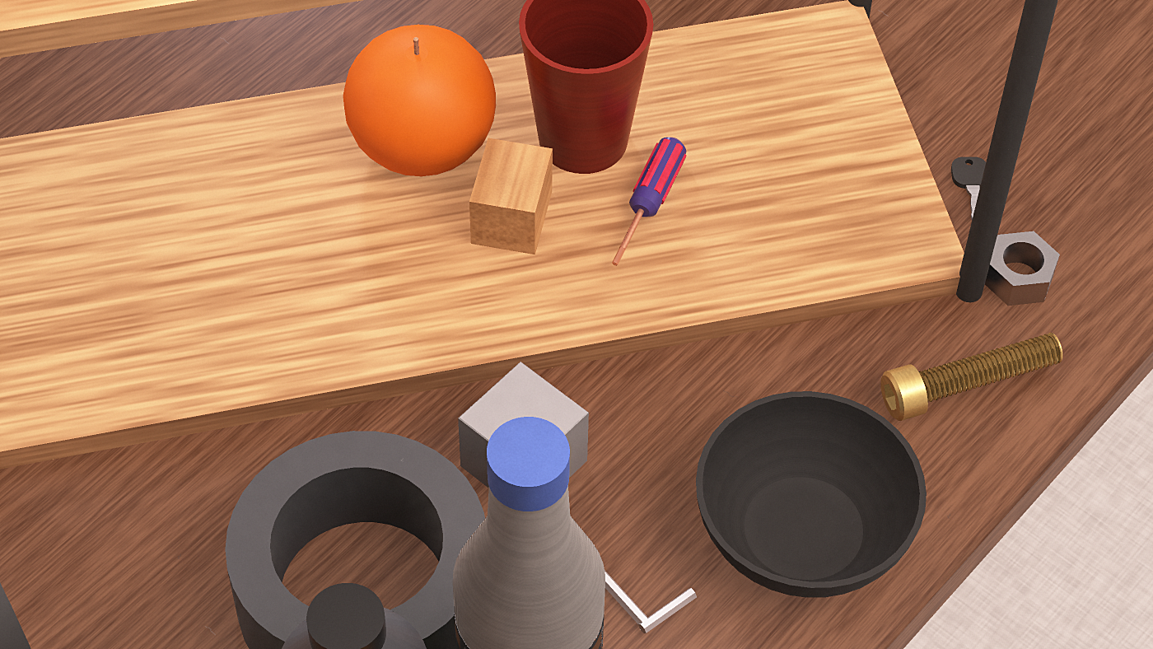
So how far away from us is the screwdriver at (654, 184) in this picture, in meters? Approx. 1.183 m
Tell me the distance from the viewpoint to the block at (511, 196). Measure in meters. Approx. 1.154 m
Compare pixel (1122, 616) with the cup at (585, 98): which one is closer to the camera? The cup at (585, 98)
